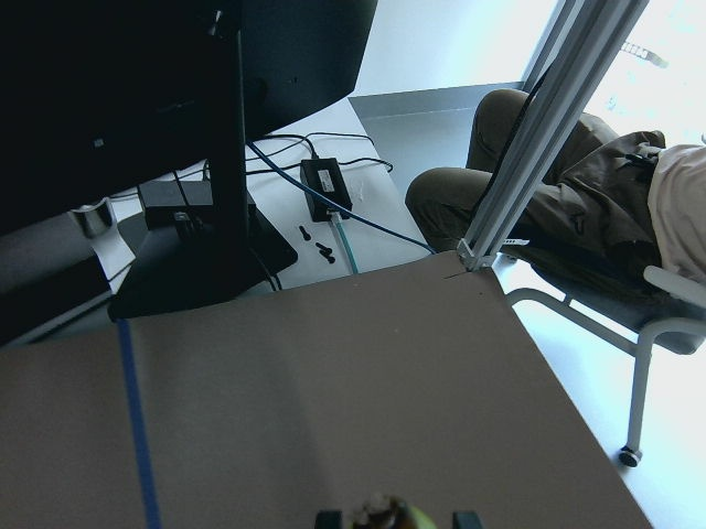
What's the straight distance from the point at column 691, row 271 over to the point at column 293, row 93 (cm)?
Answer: About 77.6 cm
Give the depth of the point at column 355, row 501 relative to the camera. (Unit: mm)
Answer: About 426 mm
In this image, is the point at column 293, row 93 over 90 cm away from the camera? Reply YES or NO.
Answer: NO
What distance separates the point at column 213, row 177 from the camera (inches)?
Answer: About 19.4 in
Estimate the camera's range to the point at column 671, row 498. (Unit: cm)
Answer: About 126.4 cm
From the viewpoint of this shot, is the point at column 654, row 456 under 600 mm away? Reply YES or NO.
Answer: NO
